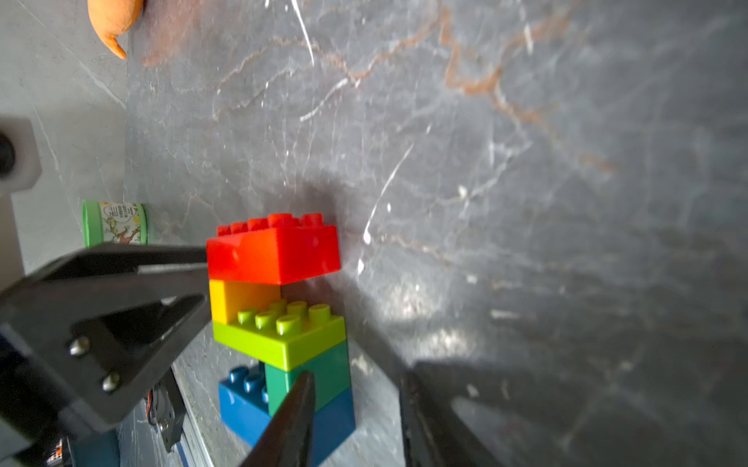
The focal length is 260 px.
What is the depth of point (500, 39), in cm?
7.0
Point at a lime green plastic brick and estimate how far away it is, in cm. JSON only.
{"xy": [281, 337], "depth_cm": 9.8}
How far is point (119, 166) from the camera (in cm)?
45.7
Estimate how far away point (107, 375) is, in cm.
11.9
